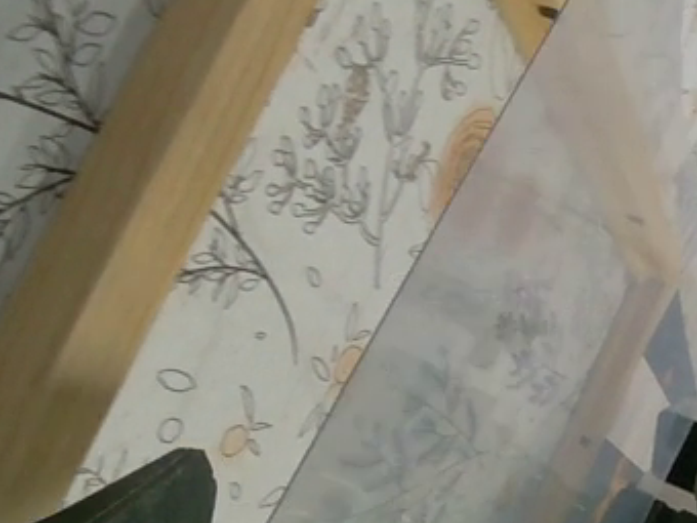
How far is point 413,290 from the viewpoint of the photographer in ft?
0.79

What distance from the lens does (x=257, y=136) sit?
0.18 meters

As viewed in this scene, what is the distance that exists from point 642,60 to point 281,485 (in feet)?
0.70

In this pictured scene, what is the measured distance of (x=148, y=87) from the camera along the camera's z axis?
0.487 ft

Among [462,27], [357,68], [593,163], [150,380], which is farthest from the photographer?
[593,163]

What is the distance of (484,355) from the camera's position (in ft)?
0.99

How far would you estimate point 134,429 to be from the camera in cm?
17.7

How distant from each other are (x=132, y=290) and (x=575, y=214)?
0.21 m

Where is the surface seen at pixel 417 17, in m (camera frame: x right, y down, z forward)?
(0.017, -0.056, 0.210)

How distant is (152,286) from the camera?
14.9cm

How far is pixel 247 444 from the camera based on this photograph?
209 mm

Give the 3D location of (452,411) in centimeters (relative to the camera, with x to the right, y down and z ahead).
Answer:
(3.5, 5.1, 29.4)

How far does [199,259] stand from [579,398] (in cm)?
26.9

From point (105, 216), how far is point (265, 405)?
0.08 m

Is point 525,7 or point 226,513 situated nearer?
point 226,513

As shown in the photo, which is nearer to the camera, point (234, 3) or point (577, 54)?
point (234, 3)

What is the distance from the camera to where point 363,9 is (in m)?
0.19

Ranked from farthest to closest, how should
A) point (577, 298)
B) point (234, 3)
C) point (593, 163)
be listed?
point (577, 298)
point (593, 163)
point (234, 3)

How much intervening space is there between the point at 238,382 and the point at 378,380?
2.19 inches

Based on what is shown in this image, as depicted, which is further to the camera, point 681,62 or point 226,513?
point 681,62

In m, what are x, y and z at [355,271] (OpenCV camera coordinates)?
(0.003, 0.003, 0.223)

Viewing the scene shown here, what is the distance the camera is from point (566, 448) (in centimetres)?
41.3

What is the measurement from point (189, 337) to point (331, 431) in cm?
6.7
